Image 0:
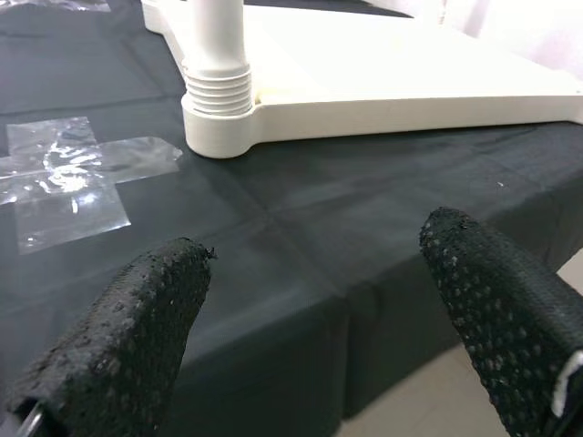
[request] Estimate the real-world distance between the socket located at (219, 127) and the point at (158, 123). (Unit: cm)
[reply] 8.0 centimetres
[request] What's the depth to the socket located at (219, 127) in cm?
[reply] 26.4 centimetres
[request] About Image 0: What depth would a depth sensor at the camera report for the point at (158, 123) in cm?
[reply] 31.2 centimetres
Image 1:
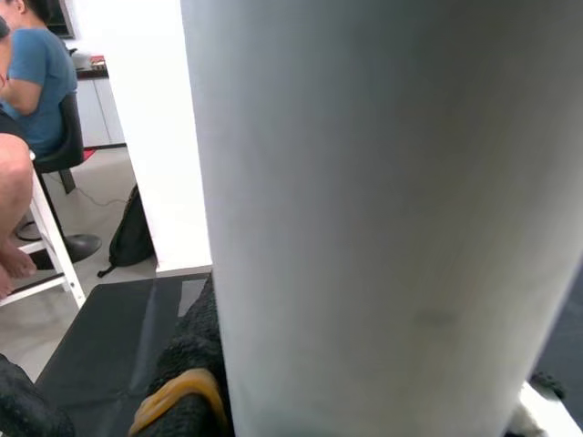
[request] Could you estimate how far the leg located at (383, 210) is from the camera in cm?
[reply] 4.9 centimetres
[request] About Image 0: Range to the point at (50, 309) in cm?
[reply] 16.9 centimetres
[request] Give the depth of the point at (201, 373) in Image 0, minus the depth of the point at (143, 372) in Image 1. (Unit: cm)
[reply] -14.8 centimetres
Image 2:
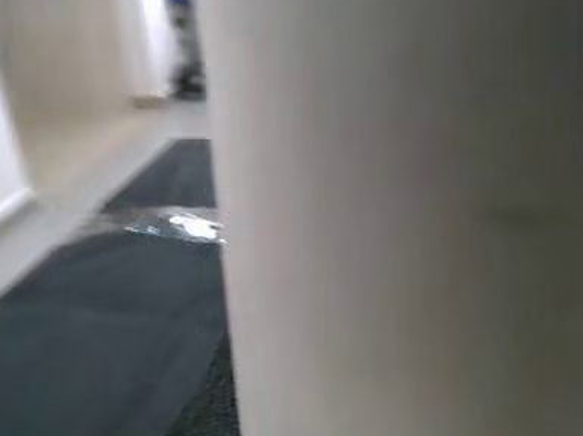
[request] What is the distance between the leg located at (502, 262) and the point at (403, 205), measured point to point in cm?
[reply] 0.9 centimetres
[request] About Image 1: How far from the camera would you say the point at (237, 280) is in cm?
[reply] 6.3 centimetres
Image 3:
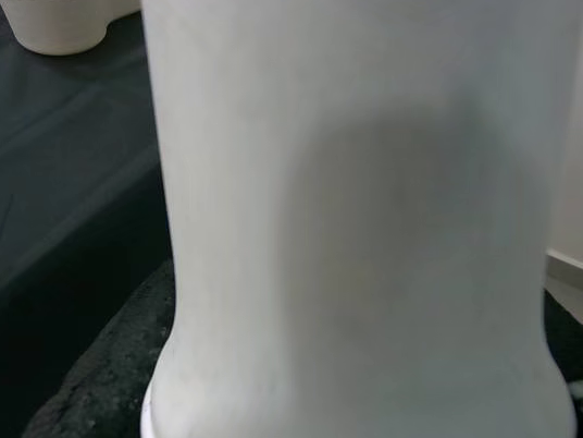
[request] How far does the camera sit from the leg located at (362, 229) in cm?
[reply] 5.4 centimetres
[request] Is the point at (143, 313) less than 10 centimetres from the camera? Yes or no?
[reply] Yes
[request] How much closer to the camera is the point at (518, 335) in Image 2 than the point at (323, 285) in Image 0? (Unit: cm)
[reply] 15.3 centimetres
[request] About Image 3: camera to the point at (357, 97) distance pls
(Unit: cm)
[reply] 5.0 centimetres
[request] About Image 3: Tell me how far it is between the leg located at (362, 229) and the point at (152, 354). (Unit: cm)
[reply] 3.5 centimetres
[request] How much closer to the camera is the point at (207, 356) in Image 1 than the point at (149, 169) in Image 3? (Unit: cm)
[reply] 16.1 centimetres
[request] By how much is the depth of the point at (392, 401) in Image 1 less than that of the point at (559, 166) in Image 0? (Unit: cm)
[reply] 28.8 centimetres
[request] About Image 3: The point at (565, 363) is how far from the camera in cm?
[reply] 6.4 centimetres
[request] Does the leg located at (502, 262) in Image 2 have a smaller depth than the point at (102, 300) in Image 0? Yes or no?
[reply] Yes
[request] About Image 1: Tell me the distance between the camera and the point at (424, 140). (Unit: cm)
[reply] 4.6 centimetres
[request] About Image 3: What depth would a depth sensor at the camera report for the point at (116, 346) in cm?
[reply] 6.2 centimetres
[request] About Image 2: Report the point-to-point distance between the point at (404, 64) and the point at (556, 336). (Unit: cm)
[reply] 2.5 centimetres
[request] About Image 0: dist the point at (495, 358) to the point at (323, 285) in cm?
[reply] 13.2 centimetres
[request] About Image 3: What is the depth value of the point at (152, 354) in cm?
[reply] 6.2 centimetres
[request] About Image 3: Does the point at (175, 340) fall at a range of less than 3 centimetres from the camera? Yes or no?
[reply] No
